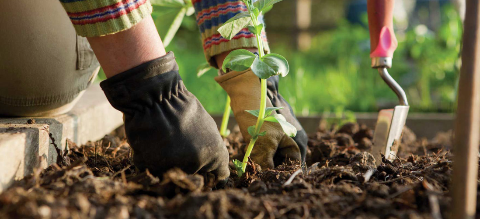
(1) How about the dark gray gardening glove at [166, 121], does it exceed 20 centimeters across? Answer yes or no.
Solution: No
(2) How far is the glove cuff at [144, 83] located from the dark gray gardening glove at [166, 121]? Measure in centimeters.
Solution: 5.4 centimeters
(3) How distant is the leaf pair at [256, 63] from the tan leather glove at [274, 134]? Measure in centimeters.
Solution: 15.9 centimeters
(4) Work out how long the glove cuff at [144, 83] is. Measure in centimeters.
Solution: 9.3 centimeters
